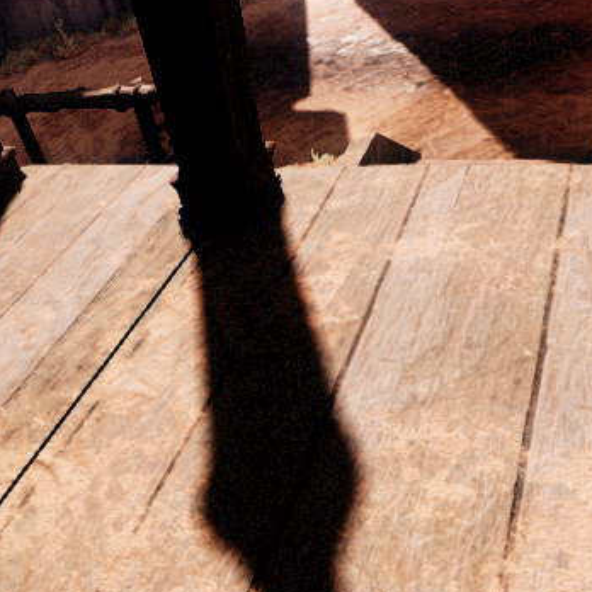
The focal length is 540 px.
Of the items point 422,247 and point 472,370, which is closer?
point 472,370

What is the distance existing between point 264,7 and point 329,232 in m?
7.85

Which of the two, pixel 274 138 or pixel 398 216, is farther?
pixel 274 138

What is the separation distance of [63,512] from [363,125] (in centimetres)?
465

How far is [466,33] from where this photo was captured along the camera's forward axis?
6.65m

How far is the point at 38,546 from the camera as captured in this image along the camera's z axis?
1331mm

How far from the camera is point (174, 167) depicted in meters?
3.00

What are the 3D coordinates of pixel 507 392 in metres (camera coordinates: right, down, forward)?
(0.56, 0.28, 1.59)

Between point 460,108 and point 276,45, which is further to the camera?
point 276,45

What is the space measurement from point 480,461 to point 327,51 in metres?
6.47

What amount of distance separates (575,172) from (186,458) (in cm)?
186

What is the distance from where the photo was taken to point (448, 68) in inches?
236

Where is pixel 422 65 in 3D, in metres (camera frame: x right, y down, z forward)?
(1.19, -2.25, 6.17)

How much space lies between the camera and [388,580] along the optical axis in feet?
3.93

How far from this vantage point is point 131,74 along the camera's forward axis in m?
7.76

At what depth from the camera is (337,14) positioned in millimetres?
8045

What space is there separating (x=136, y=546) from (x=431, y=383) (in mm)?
943

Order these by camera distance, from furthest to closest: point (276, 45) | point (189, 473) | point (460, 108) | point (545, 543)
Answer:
1. point (276, 45)
2. point (460, 108)
3. point (189, 473)
4. point (545, 543)

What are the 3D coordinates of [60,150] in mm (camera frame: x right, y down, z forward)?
(-2726, -1649, 6157)

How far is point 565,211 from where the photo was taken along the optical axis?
2.20m

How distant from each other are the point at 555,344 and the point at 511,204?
0.74 metres

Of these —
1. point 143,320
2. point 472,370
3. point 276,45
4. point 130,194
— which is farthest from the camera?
point 276,45

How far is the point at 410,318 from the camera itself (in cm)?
186
